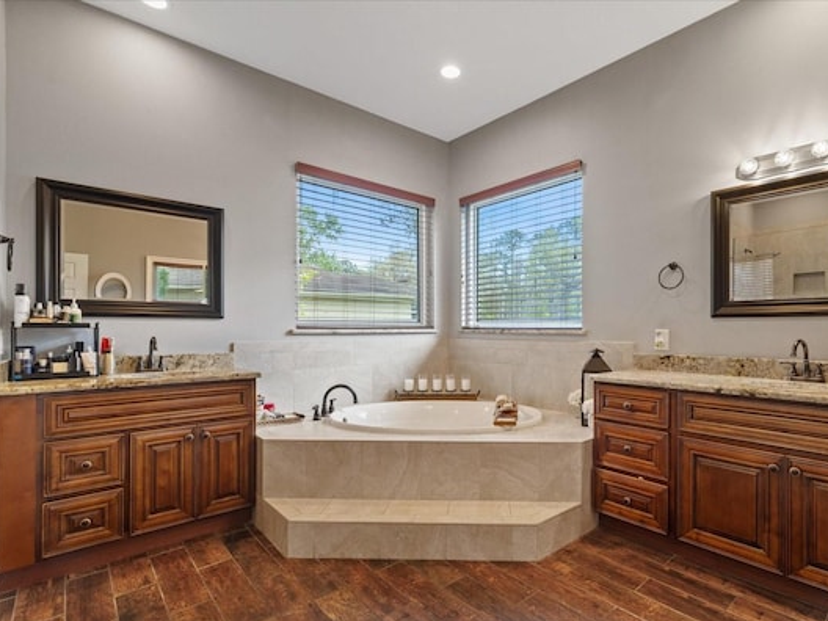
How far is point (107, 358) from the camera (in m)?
2.510
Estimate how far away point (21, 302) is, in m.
2.234
